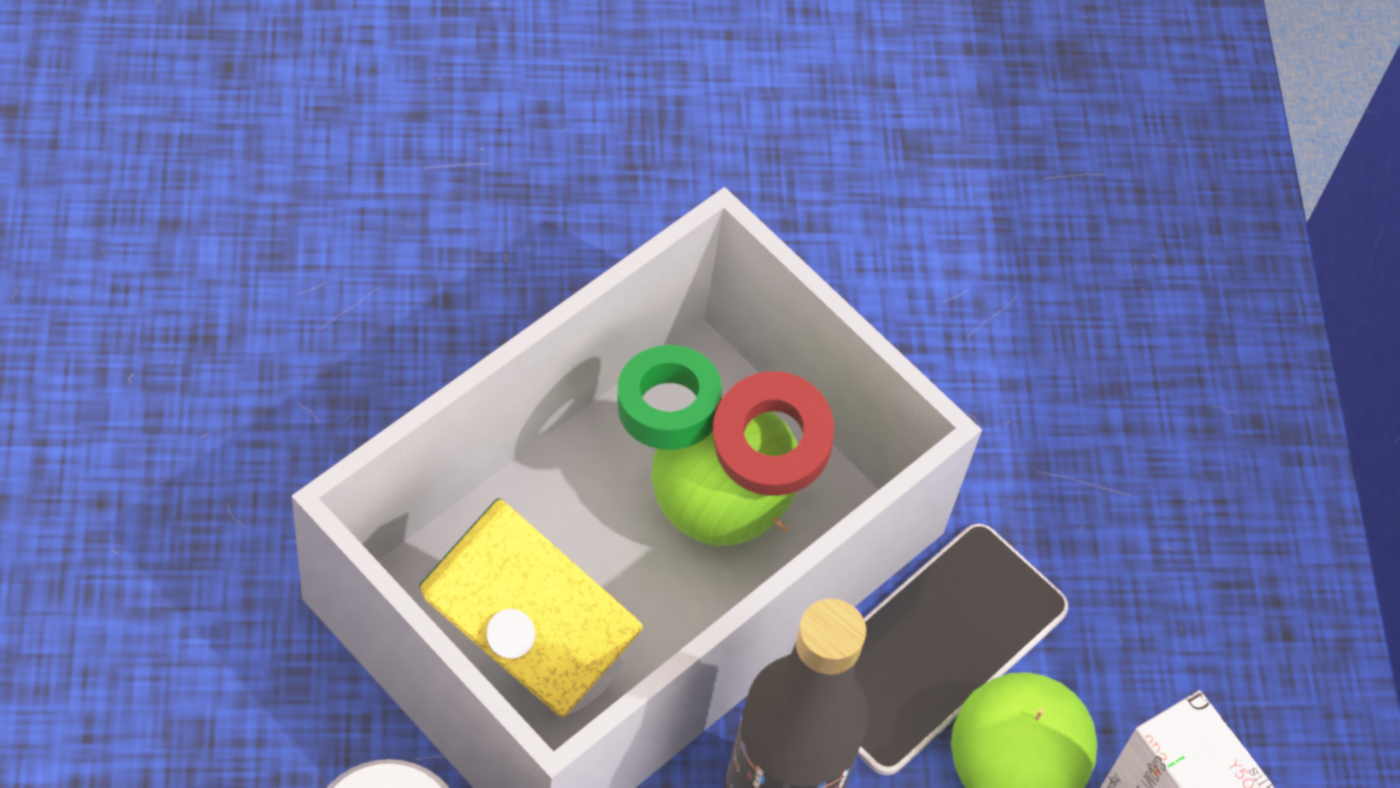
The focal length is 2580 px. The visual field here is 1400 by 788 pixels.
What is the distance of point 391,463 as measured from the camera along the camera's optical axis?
1340mm

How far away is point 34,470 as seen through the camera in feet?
4.700

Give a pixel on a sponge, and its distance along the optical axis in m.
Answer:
(541,592), 1.321 m

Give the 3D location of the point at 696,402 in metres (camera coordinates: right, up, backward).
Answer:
(-0.002, -0.005, -1.373)

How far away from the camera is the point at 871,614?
142.5cm

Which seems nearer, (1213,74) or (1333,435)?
(1333,435)

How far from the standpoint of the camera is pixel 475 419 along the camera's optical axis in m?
1.378

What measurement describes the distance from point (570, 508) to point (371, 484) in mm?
146

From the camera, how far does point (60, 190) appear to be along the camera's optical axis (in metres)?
1.527

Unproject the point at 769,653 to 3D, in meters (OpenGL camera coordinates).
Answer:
(0.037, -0.138, -1.372)

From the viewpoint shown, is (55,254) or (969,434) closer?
(969,434)

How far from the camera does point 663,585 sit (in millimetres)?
1428

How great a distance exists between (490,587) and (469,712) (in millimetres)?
68

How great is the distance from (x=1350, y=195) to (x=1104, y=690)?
0.602 m

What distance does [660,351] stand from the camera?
1.393 meters

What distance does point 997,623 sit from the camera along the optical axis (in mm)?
1429

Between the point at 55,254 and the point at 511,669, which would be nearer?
the point at 511,669

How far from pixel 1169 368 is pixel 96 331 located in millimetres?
628
